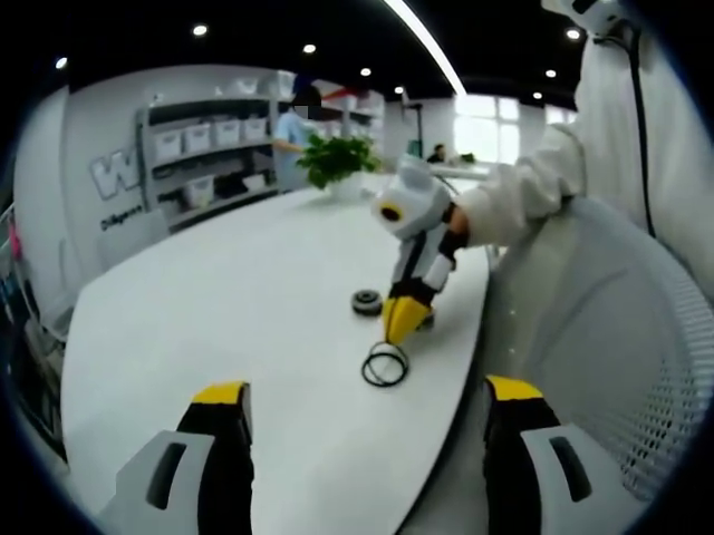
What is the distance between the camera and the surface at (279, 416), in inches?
approximately 7.1in
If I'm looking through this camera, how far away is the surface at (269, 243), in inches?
approximately 23.2in
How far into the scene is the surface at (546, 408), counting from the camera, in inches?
approximately 2.5in
